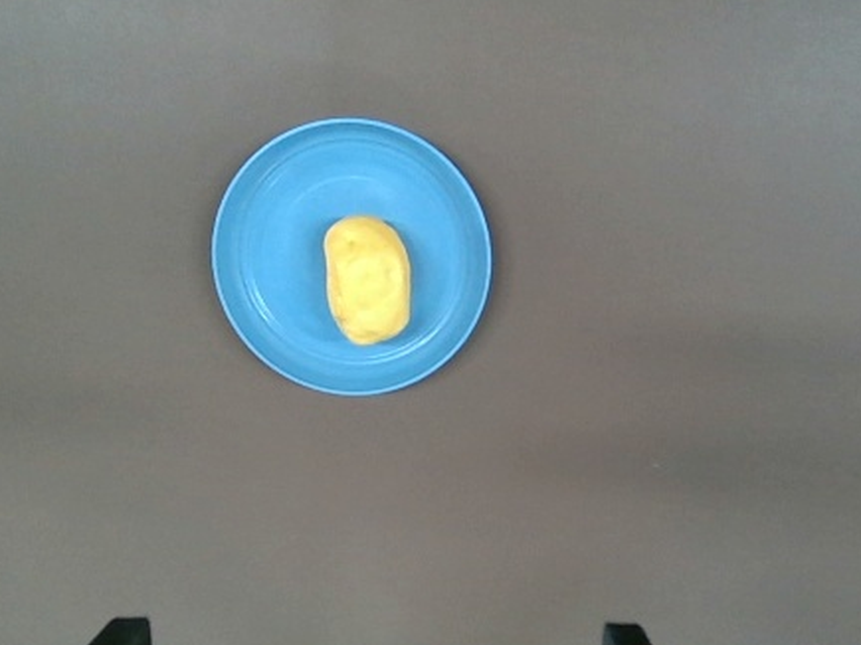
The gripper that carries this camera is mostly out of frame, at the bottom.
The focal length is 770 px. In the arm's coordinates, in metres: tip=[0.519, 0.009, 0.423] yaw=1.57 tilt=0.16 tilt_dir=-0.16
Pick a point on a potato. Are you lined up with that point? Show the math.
Potato: pixel (371, 270)
Where the gripper would land: (427, 288)
Gap right in the image ≈ -0.037 m
Gap up in the image ≈ 0.021 m
Image right, in the arm's axes = (cos(yaw), sin(yaw)) = (cos(1.57), sin(1.57)) = (0.001, 1.000)
Image up, in the arm's axes = (-sin(yaw), cos(yaw)) = (-1.000, 0.001)
Move = gap right * image right + gap up * image up = -0.037 * (0.001, 1.000) + 0.021 * (-1.000, 0.001) = (-0.021, -0.037) m
Goal = tip + move = (0.519, 0.009) + (-0.021, -0.037) = (0.498, -0.028) m
Length of the move = sqrt((-0.021)^2 + (-0.037)^2) = 0.043 m
Lined up (within 0.02 m)? 0.043 >= 0.02, so no
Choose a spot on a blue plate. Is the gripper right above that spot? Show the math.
Blue plate: pixel (325, 171)
Where the gripper would land: (427, 288)
Gap right in the image ≈ -0.071 m
Gap up in the image ≈ 0.086 m
Image right, in the arm's axes = (cos(yaw), sin(yaw)) = (cos(1.57), sin(1.57)) = (0.001, 1.000)
Image up, in the arm's axes = (-sin(yaw), cos(yaw)) = (-1.000, 0.001)
Move = gap right * image right + gap up * image up = -0.071 * (0.001, 1.000) + 0.086 * (-1.000, 0.001) = (-0.086, -0.071) m
Goal = tip + move = (0.519, 0.009) + (-0.086, -0.071) = (0.433, -0.062) m
Length of the move = sqrt((-0.086)^2 + (-0.071)^2) = 0.112 m
Lined up (within 0.02 m)? 0.112 >= 0.02, so no
